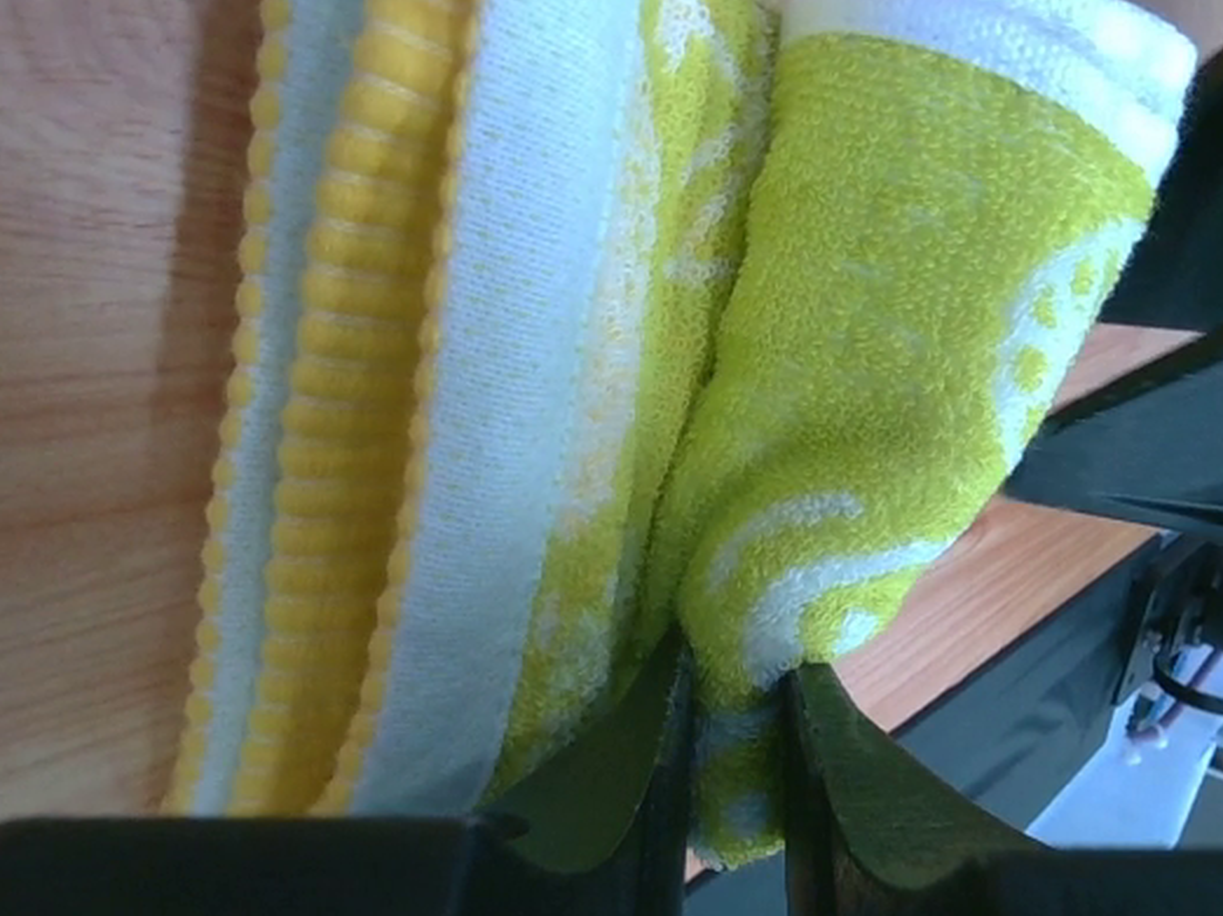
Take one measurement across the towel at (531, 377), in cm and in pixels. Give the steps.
Physical span ≈ 9.2 cm
Opposite edges: (235, 342), (1026, 436)
Apparent span = √((1026 - 235)² + (436 - 342)²) = 797 px
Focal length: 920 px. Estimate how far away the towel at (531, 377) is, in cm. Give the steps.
Depth = focal length × physical span / apparent span = 920 × 9.2 / 797 = 10.6 cm
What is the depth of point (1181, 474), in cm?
13.1
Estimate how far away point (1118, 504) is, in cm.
13.5
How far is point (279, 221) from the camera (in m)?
0.09
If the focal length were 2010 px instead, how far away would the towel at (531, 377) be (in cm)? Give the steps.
Depth = focal length × physical span / apparent span = 2010 × 9.2 / 797 = 23.2 cm
